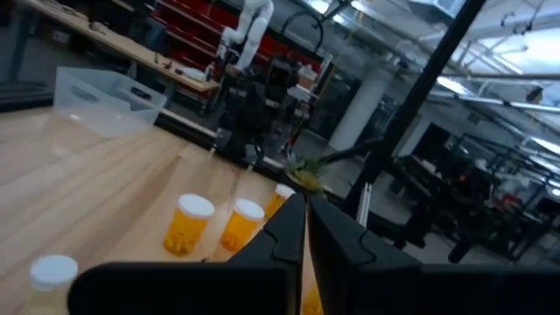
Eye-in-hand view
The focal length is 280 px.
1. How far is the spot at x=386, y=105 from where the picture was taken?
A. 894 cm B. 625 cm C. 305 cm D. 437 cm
D
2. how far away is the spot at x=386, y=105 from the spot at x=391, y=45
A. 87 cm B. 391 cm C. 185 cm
A
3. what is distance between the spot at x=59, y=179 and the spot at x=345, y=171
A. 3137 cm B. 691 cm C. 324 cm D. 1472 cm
C
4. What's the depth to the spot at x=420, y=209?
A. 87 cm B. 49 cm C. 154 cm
A
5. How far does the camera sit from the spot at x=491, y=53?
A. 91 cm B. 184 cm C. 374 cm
C
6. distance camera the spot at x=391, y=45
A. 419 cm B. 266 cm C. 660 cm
A
